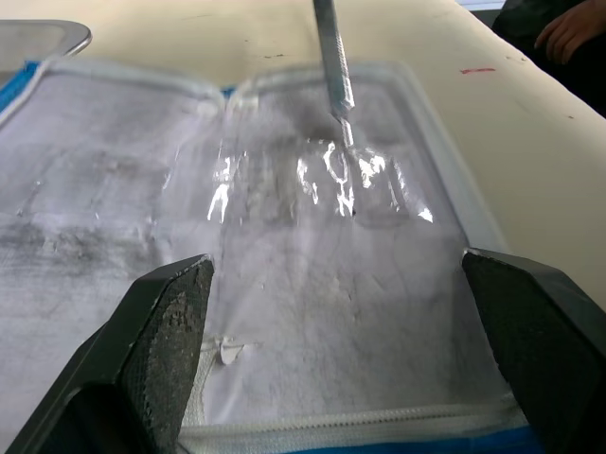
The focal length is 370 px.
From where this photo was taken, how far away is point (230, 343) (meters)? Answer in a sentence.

The camera depth at point (230, 343) is 0.089 metres.

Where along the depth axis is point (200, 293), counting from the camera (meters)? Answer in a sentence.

The camera depth at point (200, 293) is 0.088 metres.

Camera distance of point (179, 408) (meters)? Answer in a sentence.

Looking through the camera, point (179, 408) is about 0.073 metres away.

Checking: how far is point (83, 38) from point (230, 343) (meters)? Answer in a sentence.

A string stretched from point (83, 38) to point (230, 343) would measure 0.219 metres.

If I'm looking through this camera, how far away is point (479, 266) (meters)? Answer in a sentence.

The distance from the camera to point (479, 266) is 0.088 metres.

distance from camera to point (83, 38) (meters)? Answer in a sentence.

The camera sees point (83, 38) at a depth of 0.216 metres.

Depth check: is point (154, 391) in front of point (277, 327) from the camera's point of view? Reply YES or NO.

YES.

